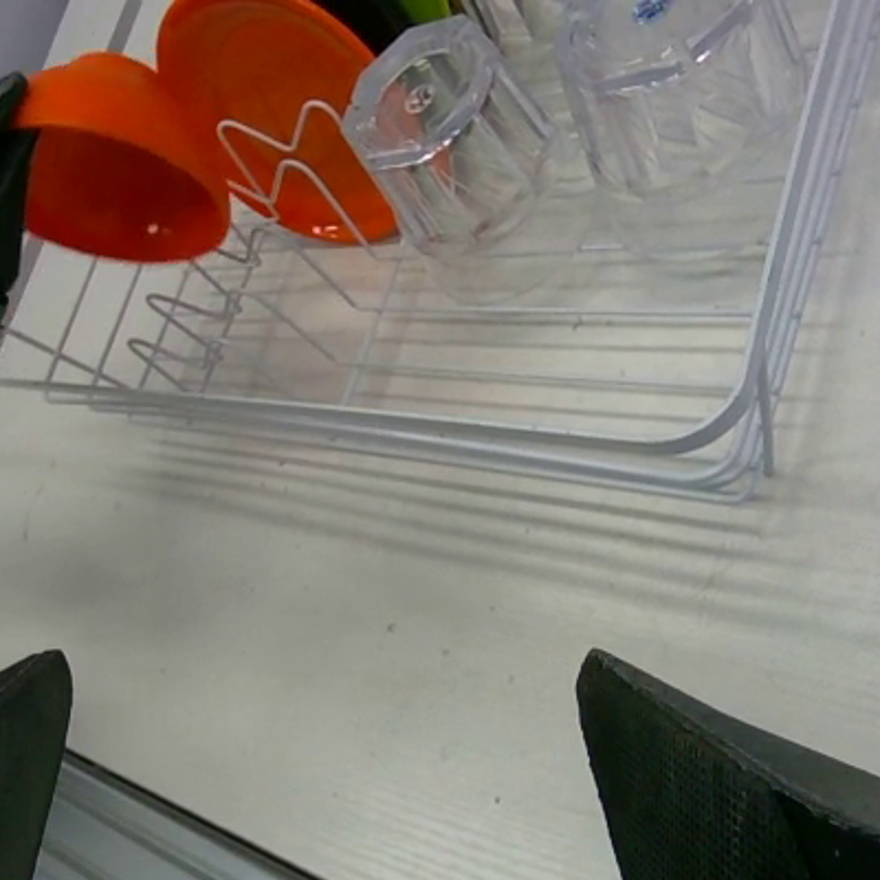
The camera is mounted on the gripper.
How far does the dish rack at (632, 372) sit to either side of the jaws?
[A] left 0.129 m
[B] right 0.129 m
B
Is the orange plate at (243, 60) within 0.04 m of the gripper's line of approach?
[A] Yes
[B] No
B
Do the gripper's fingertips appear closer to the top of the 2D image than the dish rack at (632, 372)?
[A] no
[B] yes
A
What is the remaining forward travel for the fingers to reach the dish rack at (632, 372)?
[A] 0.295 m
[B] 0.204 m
B
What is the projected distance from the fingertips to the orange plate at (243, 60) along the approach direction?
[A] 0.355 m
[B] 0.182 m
A
